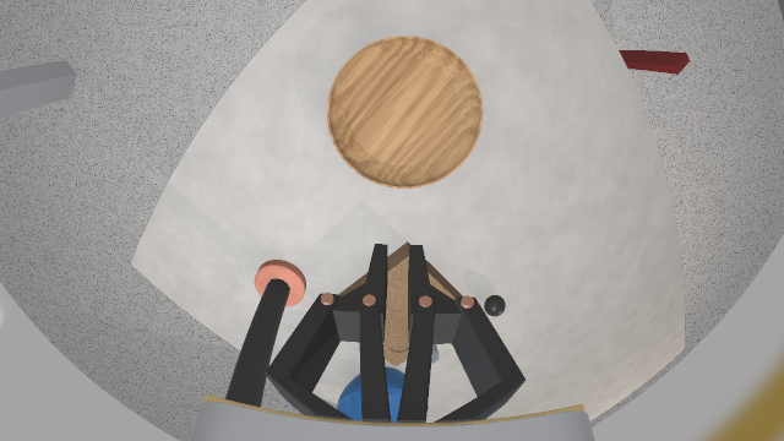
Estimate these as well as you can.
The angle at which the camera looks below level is 64°.
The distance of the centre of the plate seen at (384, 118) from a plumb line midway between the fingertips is 45 mm.
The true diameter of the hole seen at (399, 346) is 38 mm.
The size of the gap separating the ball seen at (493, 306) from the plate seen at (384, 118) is 248 mm.
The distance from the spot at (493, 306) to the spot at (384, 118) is 362 mm.
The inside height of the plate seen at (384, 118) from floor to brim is 23 mm.
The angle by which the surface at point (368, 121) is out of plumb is 90°.
